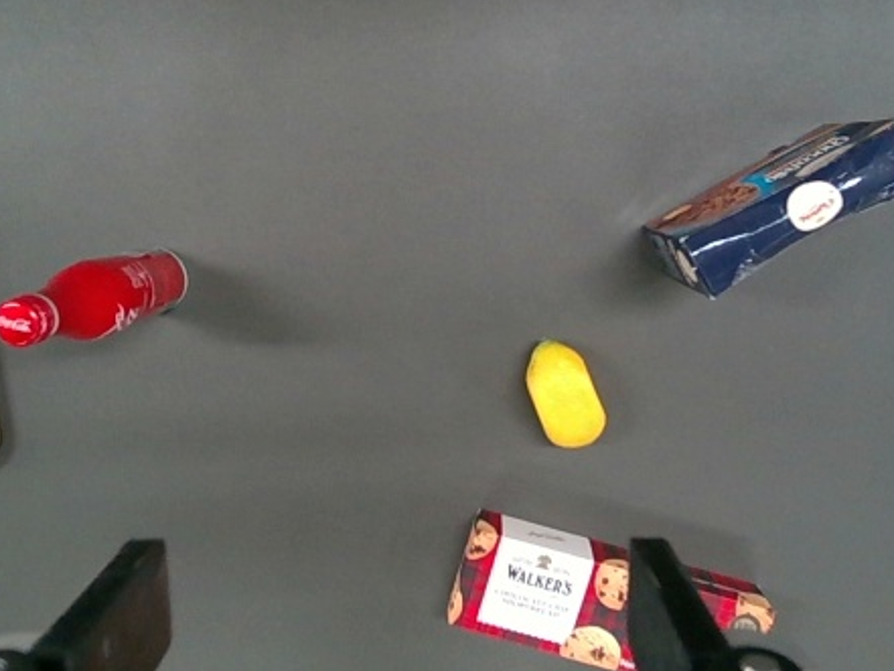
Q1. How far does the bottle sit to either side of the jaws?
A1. 199 mm left

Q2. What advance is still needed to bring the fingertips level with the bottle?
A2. about 315 mm

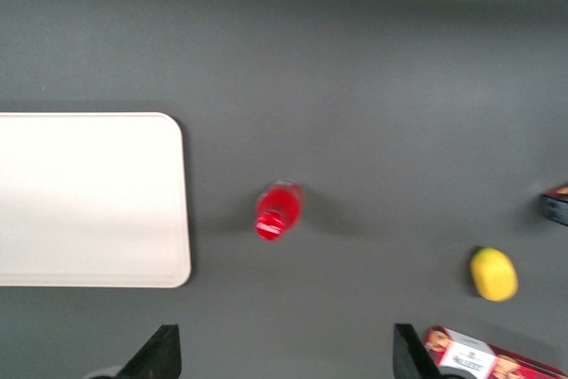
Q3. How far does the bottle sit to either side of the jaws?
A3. 21 mm left

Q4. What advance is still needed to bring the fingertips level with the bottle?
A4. about 259 mm

